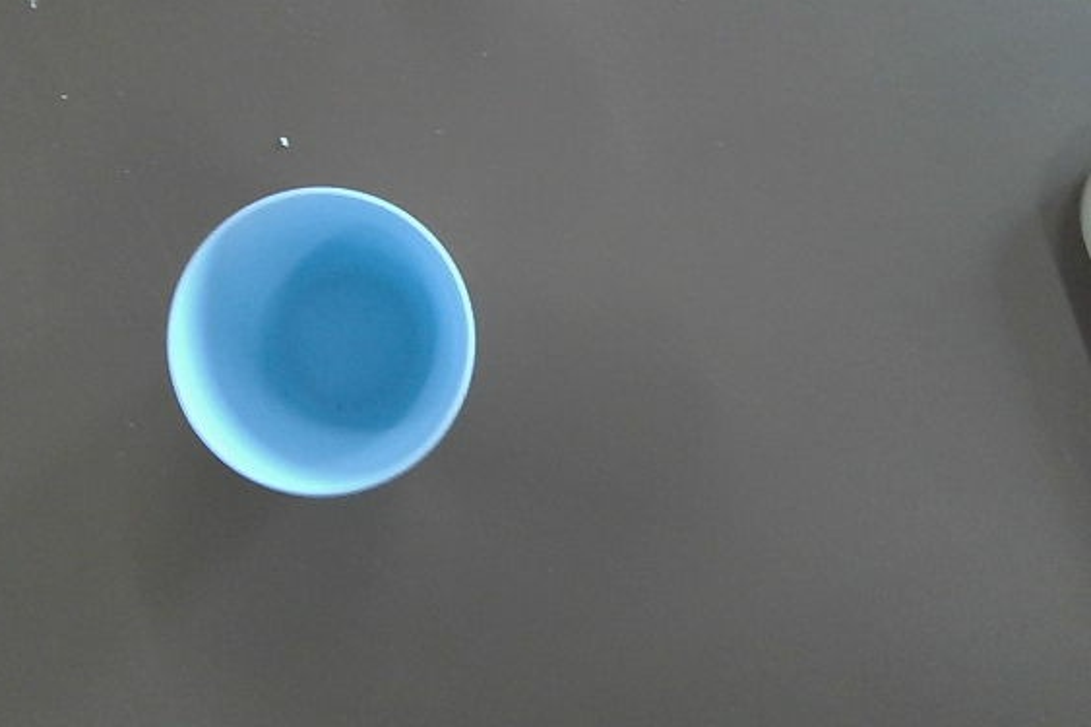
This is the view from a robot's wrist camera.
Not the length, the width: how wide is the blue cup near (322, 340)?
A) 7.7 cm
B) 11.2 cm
A
